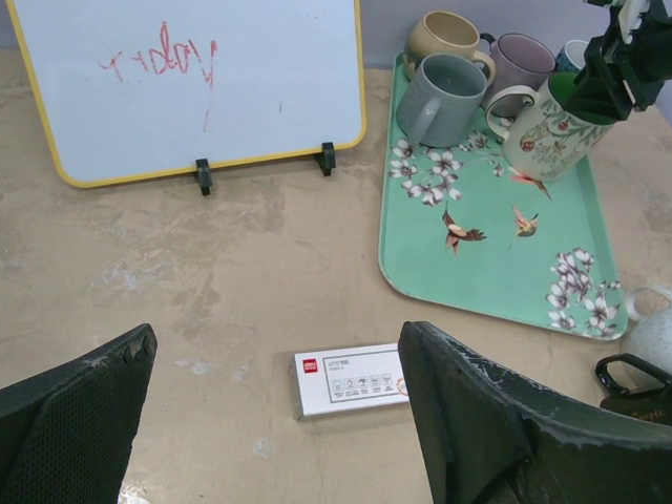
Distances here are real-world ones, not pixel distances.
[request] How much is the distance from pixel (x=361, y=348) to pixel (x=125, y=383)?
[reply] 12.5in
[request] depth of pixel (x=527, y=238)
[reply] 23.2in
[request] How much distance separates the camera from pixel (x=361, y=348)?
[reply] 16.7in
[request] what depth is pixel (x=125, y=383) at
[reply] 4.8in
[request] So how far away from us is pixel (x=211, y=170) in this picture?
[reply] 20.9in
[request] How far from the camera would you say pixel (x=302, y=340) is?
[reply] 17.8in
